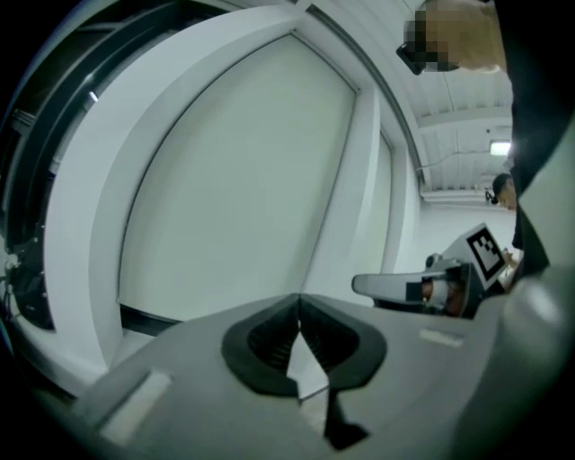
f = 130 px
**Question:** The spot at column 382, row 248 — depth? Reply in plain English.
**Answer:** Looks like 1013 millimetres.

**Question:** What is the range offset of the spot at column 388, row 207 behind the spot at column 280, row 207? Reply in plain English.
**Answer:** 547 millimetres.

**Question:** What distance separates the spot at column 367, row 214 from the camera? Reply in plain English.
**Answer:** Roughly 582 millimetres.

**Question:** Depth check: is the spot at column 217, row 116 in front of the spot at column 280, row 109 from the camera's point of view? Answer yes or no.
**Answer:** yes

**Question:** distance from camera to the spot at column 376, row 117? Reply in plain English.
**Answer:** It's 648 millimetres away.

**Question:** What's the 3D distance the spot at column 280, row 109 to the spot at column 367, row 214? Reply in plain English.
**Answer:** Close to 621 millimetres.

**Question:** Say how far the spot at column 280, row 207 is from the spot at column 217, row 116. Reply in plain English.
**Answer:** approx 410 millimetres

